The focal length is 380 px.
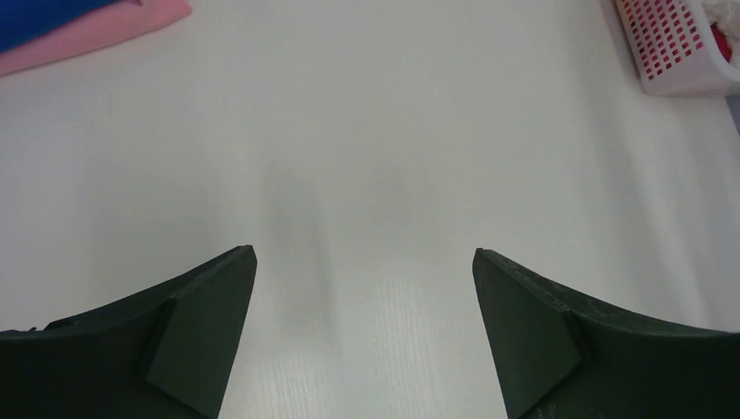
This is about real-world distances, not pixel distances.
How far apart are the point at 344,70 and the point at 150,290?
12.72 inches

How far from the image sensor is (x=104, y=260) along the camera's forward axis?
0.273 metres

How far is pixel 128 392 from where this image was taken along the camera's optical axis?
0.236 ft

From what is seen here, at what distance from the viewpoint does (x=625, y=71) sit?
1.737 ft

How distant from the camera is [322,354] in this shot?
12.04 inches

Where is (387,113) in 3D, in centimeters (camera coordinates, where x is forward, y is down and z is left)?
(38.1, -9.7, -1.7)

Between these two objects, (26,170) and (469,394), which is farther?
(469,394)

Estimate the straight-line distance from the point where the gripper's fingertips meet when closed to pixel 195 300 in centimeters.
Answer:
6.6

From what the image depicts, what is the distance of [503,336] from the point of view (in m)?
0.118

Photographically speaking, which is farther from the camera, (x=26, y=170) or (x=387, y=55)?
(x=387, y=55)

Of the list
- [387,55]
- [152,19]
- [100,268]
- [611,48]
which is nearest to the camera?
[100,268]

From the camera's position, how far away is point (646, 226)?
1.523 feet

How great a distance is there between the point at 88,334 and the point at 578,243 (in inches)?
17.97

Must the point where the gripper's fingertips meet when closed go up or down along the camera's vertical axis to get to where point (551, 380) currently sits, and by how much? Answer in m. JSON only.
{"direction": "down", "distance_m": 0.022}

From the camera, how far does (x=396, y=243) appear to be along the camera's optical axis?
0.350m

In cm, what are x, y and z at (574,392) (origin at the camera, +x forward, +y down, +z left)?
(7.8, 3.8, -4.3)

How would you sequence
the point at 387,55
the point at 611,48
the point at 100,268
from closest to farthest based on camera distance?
the point at 100,268 → the point at 387,55 → the point at 611,48

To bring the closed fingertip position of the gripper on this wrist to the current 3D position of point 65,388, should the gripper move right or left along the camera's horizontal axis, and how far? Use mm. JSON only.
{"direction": "left", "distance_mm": 44}

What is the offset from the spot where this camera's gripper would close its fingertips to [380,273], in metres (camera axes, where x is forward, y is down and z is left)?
(0.188, 0.038, -0.012)

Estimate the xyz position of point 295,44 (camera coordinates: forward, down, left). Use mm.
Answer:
(367, -162, 73)

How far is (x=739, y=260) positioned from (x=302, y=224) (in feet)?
1.940

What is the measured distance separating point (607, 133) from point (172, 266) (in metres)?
0.520

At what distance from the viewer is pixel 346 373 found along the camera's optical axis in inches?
12.12

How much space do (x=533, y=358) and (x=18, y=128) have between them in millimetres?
366

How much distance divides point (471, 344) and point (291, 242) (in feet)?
0.628

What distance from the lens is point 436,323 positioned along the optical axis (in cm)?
34.4

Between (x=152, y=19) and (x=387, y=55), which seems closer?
(x=152, y=19)
